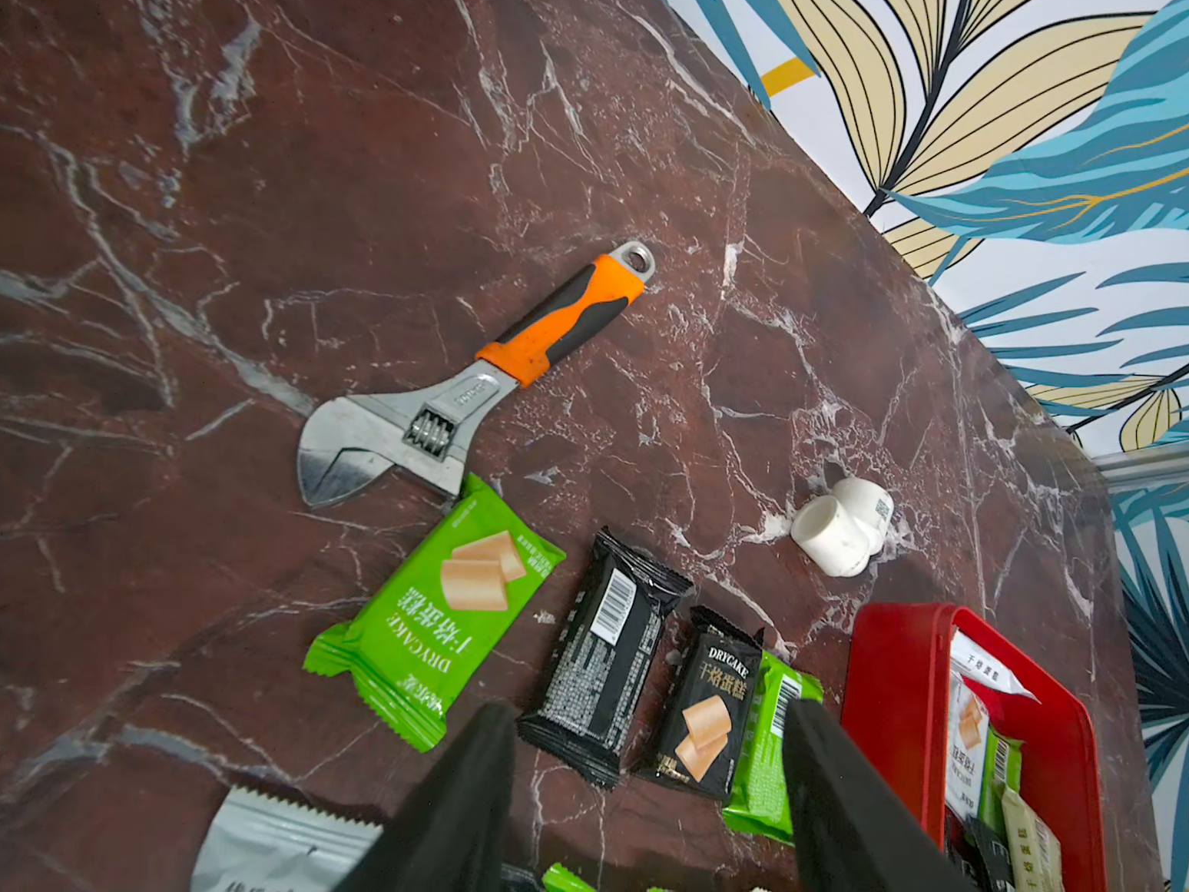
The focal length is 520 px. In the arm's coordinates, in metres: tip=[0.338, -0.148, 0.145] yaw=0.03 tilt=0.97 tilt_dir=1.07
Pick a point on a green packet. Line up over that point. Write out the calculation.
Green packet: at (432, 610)
Where the gripper would land: (450, 669)
Offset right in the image ≈ -0.009 m
Offset up in the image ≈ 0.019 m
Image right, in the arm's axes = (cos(yaw), sin(yaw)) = (cos(0.03), sin(0.03)) = (1.000, 0.030)
Image up, in the arm's axes = (-sin(yaw), cos(yaw)) = (-0.030, 1.000)
Move = offset right * image right + offset up * image up = -0.009 * (1.000, 0.030) + 0.019 * (-0.030, 1.000) = (-0.010, 0.019) m
Goal = tip + move = (0.338, -0.148) + (-0.010, 0.019) = (0.328, -0.129) m
Length of the move = sqrt((-0.010)^2 + 0.019^2) = 0.021 m
Lined up before moving (within 0.02 m)? 0.021 >= 0.02, so no
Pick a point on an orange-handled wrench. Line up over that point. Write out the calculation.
Orange-handled wrench: at (469, 394)
Where the gripper would land: (450, 669)
Offset right in the image ≈ -0.004 m
Offset up in the image ≈ 0.099 m
Image right, in the arm's axes = (cos(yaw), sin(yaw)) = (cos(0.03), sin(0.03)) = (1.000, 0.030)
Image up, in the arm's axes = (-sin(yaw), cos(yaw)) = (-0.030, 1.000)
Move = offset right * image right + offset up * image up = -0.004 * (1.000, 0.030) + 0.099 * (-0.030, 1.000) = (-0.007, 0.099) m
Goal = tip + move = (0.338, -0.148) + (-0.007, 0.099) = (0.331, -0.049) m
Length of the move = sqrt((-0.007)^2 + 0.099^2) = 0.099 m
Lined up before moving (within 0.02 m)? 0.099 >= 0.02, so no
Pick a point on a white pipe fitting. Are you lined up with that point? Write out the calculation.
White pipe fitting: at (842, 525)
Where the gripper would land: (450, 669)
Offset right in the image ≈ 0.203 m
Offset up in the image ≈ 0.063 m
Image right, in the arm's axes = (cos(yaw), sin(yaw)) = (cos(0.03), sin(0.03)) = (1.000, 0.030)
Image up, in the arm's axes = (-sin(yaw), cos(yaw)) = (-0.030, 1.000)
Move = offset right * image right + offset up * image up = 0.203 * (1.000, 0.030) + 0.063 * (-0.030, 1.000) = (0.201, 0.069) m
Goal = tip + move = (0.338, -0.148) + (0.201, 0.069) = (0.539, -0.079) m
Length of the move = sqrt(0.201^2 + 0.069^2) = 0.213 m
Lined up (within 0.02 m)? 0.213 >= 0.02, so no
